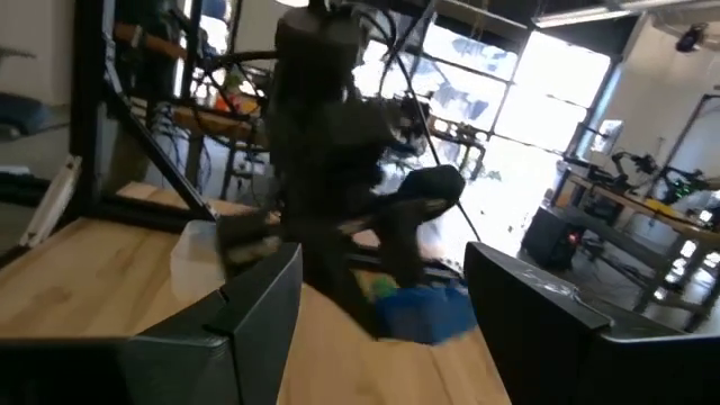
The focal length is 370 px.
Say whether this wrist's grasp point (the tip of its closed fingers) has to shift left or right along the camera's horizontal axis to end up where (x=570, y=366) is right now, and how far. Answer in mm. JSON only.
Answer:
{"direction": "right", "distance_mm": 28}

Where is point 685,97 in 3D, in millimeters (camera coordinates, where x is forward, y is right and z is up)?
(3944, 3540, 1117)

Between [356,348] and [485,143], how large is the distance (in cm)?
457.4

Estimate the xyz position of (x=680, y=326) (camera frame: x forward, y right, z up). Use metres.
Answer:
(2.852, 2.515, -0.984)

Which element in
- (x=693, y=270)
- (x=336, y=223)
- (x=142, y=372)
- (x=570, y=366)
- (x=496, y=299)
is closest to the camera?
(x=142, y=372)

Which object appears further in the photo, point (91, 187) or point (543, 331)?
point (91, 187)

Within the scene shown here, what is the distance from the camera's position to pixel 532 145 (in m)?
4.683

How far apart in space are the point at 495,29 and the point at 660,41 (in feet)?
6.134

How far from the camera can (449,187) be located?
273 mm

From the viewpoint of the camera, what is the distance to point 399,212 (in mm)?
257

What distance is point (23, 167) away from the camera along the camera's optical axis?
2.288 meters

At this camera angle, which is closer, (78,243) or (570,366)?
(570,366)

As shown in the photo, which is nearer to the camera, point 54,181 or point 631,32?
point 54,181

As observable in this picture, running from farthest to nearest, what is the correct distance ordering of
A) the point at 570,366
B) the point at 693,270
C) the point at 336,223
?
the point at 693,270
the point at 336,223
the point at 570,366

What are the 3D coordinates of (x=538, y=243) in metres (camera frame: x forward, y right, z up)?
(3.415, 1.677, -0.397)

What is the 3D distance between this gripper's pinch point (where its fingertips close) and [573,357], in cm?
5.3

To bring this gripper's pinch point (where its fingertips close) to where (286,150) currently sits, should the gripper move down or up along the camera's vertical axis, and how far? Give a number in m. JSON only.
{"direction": "up", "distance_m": 0.056}

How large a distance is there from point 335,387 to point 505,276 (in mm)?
412

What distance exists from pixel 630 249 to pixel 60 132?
15.605 ft

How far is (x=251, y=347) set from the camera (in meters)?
0.065

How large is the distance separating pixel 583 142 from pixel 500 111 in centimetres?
107.7

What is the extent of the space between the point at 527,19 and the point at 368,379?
16.413ft

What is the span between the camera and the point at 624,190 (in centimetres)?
330.1

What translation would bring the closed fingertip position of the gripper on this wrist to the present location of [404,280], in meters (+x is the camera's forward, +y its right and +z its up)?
(0.136, 0.020, -0.034)

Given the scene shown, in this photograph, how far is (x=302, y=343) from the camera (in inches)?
19.25

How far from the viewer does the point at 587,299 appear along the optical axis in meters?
0.073

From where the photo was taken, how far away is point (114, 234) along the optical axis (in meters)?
0.604
